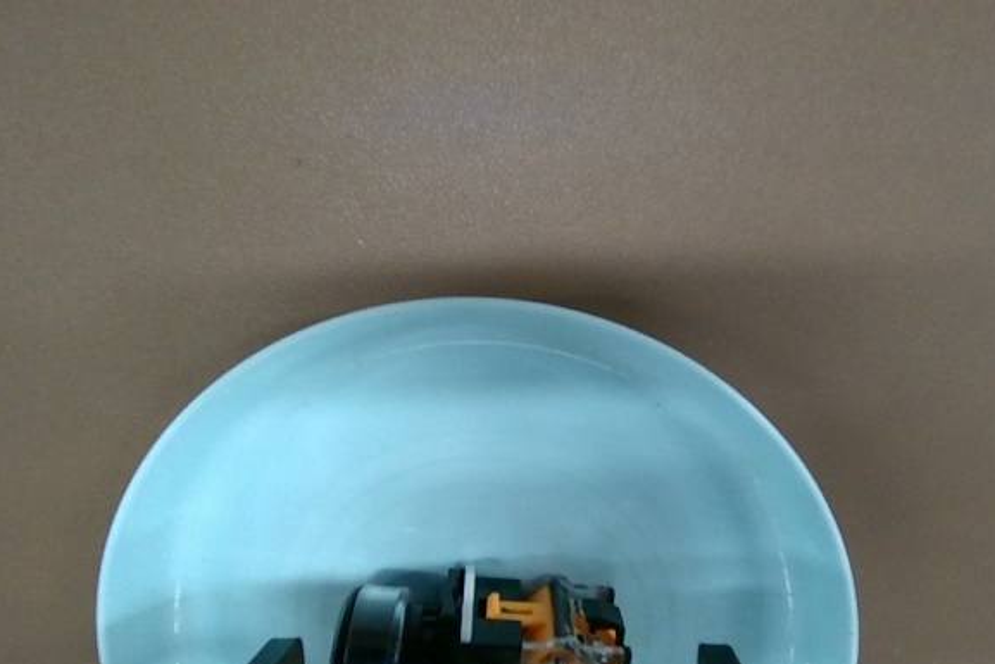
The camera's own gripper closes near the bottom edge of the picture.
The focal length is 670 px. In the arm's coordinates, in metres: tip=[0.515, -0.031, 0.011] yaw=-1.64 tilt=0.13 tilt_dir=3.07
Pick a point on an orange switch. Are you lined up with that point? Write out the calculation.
Orange switch: at (487, 663)
Spot straight below the gripper: (506, 659)
Error right in the image ≈ -0.004 m
Error up in the image ≈ 0.007 m
Image right, in the arm's axes = (cos(yaw), sin(yaw)) = (cos(-1.64), sin(-1.64)) = (-0.069, -0.998)
Image up, in the arm's axes = (-sin(yaw), cos(yaw)) = (0.998, -0.069)
Move = error right × image right + error up × image up = -0.004 × (-0.069, -0.998) + 0.007 × (0.998, -0.069) = (0.007, 0.004) m
Goal = tip + move = (0.515, -0.031) + (0.007, 0.004) = (0.522, -0.027) m
Length of the move = √(0.007² + 0.004²) = 0.008 m
Lined up (within 0.02 m)? 0.008 < 0.02, so yes
